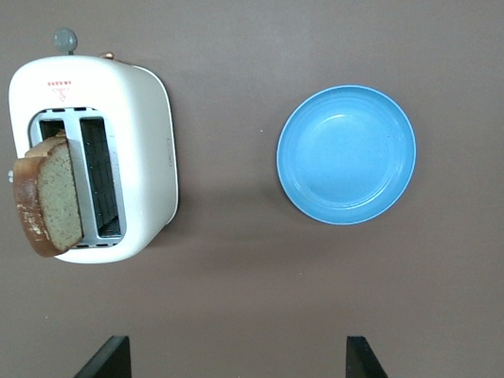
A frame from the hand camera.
Operator: From the tips of the fingers, how far is it to the toaster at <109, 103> in centimetres? Format: JSON
Robot: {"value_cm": 29.8}
Operator: For alignment with the slice at <44, 177>, would you move the gripper left or right? Format: JSON
Robot: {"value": "left"}
Operator: Find how much the slice at <44, 177> is above or below the end effector axis, per the wrist camera. Use centimetres. Format: JSON Count up as positive.
Robot: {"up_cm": 7.2}
Operator: My fingers vs the blue plate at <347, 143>: how far apart, left to right in centimetres? Format: JSON Count left as positive.
Robot: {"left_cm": -13.2}
